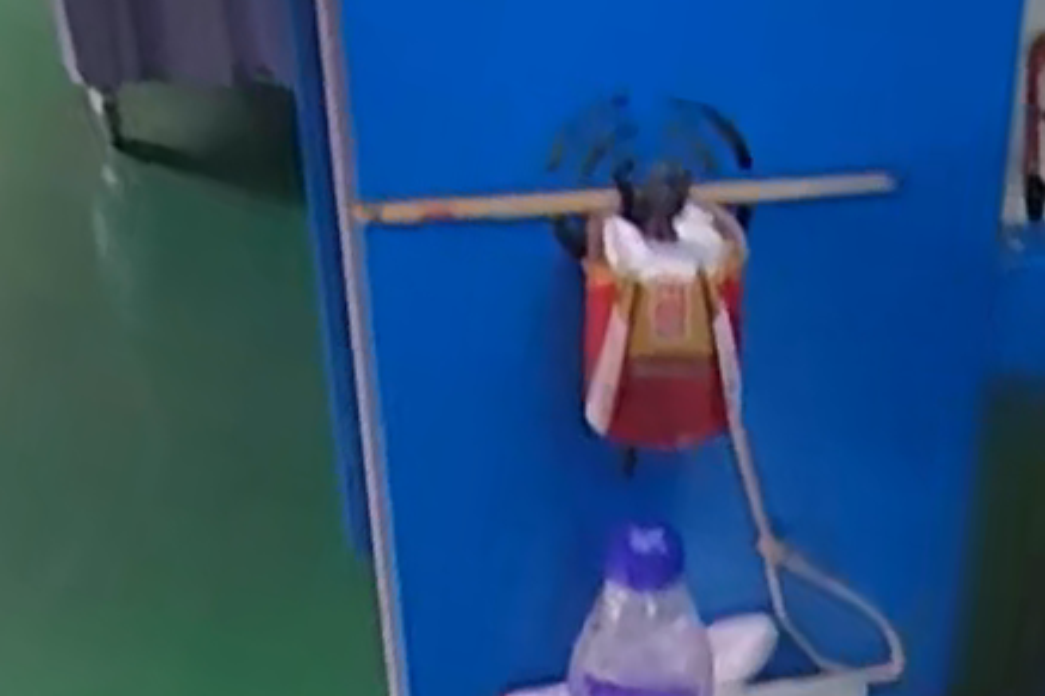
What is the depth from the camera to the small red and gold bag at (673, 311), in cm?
70.2
